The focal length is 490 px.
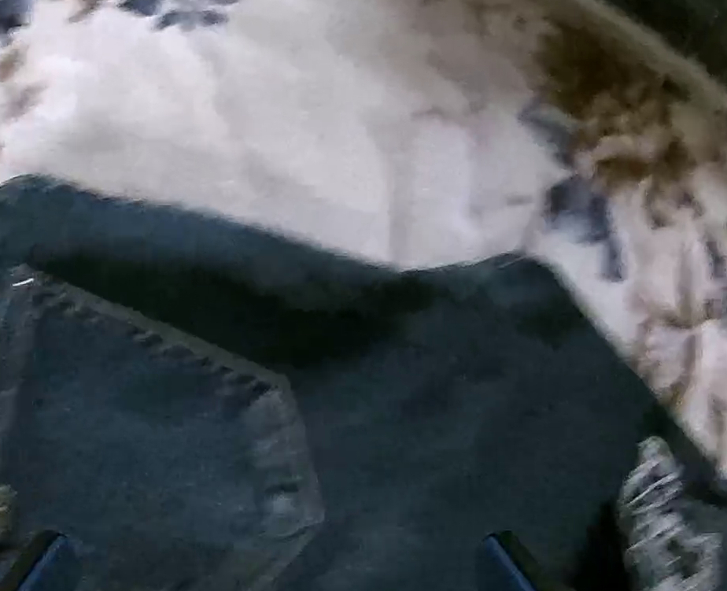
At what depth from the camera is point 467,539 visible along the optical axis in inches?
6.93

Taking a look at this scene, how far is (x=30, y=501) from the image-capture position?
5.34 inches

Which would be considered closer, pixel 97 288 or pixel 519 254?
pixel 97 288

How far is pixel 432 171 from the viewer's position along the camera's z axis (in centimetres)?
22.7

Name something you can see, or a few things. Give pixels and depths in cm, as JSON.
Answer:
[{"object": "floral blanket", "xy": [288, 93], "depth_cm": 22.4}]

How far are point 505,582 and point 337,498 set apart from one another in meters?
0.09

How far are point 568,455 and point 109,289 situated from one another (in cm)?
20.9

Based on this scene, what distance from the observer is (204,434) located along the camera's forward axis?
163 millimetres

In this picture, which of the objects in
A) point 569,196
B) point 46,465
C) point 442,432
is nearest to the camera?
point 46,465

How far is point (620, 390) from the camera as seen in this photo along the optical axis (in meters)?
0.22

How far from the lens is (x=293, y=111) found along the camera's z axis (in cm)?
22.1

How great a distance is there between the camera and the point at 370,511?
17.2 cm

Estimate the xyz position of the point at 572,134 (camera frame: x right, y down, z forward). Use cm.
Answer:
(12.5, -9.9, 25.6)

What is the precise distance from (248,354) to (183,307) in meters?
0.03

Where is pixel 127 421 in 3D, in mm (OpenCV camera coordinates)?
(-86, 44, 156)

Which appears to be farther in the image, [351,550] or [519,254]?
[519,254]

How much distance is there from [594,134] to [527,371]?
16.0 centimetres

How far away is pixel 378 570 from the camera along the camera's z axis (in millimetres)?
164
